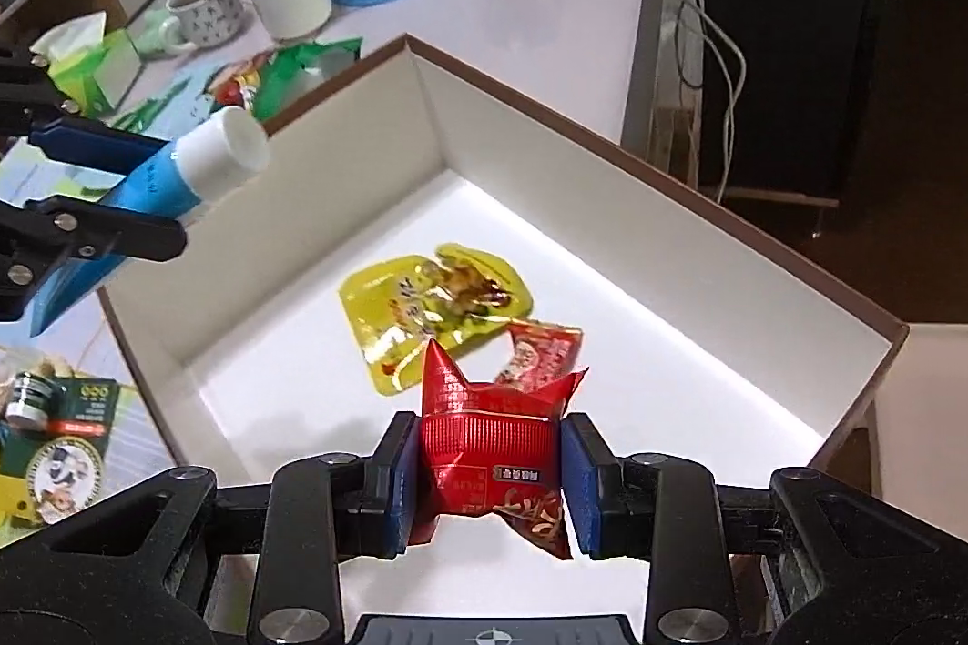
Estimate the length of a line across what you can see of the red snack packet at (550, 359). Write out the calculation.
Real size ≈ 3.4 cm
Edge pixels: (514, 350), (573, 365)
Size in the image = √((573 − 514)² + (365 − 350)²) = 61 px
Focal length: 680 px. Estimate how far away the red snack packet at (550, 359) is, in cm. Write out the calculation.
Depth = focal length × real size ÷ size in the image = 680 × 3.4 ÷ 61 = 37.9 cm
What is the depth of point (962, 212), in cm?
127.6
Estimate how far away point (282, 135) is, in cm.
39.9
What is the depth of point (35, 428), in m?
0.392
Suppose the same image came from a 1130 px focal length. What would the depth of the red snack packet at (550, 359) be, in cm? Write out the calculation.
Depth = focal length × real size ÷ size in the image = 1130 × 3.4 ÷ 61 = 63.0 cm
